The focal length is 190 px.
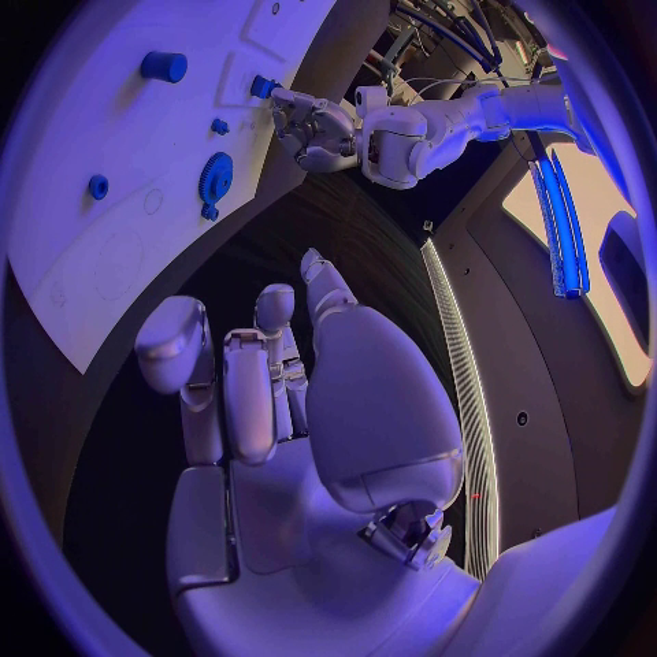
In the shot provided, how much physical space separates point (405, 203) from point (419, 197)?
0.240 m

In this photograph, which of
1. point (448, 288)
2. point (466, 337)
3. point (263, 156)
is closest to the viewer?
point (263, 156)

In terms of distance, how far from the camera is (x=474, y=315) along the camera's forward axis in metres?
1.422

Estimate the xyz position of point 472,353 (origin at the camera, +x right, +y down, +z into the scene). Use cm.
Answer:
(130.5, 17.8, 128.8)

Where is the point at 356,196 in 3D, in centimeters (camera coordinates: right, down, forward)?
(44.3, -140.7, 218.9)

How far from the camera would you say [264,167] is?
32.6 centimetres

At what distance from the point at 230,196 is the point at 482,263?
2289mm

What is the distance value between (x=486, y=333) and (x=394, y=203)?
6.705ft

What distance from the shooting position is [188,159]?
13.6 cm

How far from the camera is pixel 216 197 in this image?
20.6 centimetres

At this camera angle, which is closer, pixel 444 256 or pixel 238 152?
pixel 238 152

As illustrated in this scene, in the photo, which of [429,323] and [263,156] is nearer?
[263,156]

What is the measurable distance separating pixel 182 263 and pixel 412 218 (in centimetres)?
311.1

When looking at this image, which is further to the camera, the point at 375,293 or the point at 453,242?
the point at 453,242

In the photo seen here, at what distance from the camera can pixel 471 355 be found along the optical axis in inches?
50.35

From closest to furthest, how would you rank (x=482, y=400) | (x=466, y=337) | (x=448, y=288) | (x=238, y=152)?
1. (x=238, y=152)
2. (x=482, y=400)
3. (x=466, y=337)
4. (x=448, y=288)

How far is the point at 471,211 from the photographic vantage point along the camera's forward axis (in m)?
1.889

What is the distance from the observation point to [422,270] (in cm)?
219.9

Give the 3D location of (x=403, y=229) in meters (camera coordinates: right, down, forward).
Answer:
(1.278, -1.272, 2.625)

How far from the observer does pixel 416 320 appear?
142.8 centimetres

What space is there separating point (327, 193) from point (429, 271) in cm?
166.7

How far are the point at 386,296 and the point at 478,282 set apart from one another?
3.817 feet

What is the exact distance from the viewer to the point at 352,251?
1376 millimetres
